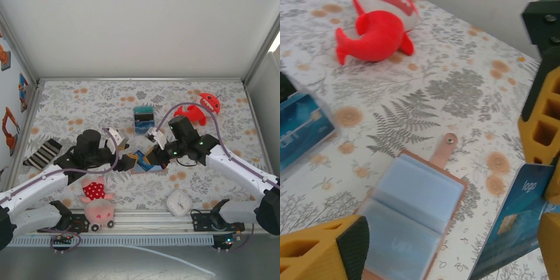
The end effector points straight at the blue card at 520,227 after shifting 0.031 meters to the right and 0.008 meters down.
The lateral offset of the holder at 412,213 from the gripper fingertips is 0.044 meters to the left.
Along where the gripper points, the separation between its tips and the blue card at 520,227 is 0.007 meters.
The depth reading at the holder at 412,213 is 0.265 meters.
